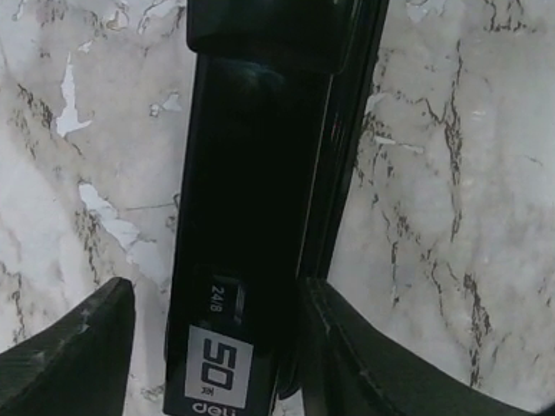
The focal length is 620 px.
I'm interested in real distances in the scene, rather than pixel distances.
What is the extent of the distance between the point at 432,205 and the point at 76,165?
0.092 m

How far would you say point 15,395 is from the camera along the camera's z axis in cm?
7.7

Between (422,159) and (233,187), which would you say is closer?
(233,187)

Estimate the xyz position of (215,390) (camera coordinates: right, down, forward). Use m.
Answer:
(-0.014, 0.042, 0.142)

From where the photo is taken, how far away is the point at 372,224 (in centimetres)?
15.8

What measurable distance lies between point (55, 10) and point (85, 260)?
0.212 ft

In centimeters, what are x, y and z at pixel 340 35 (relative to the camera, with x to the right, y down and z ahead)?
(1.1, -3.1, 11.1)

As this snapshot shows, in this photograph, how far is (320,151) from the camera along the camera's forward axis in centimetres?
12.7

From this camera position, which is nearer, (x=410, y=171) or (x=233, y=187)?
(x=233, y=187)

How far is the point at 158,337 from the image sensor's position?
0.167 m

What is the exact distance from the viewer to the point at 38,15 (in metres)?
0.154

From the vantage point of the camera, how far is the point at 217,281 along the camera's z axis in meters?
0.133

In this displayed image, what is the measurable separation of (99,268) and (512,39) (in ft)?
0.389

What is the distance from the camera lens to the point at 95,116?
6.21 inches

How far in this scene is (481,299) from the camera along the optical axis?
0.160m

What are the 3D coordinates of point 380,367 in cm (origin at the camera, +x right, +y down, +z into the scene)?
(1.5, 2.4, 9.2)

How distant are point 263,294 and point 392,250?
0.041 meters

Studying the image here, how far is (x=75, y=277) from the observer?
165mm

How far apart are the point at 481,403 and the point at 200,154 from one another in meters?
0.074

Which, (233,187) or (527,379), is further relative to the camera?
(527,379)

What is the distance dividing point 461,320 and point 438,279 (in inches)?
0.50
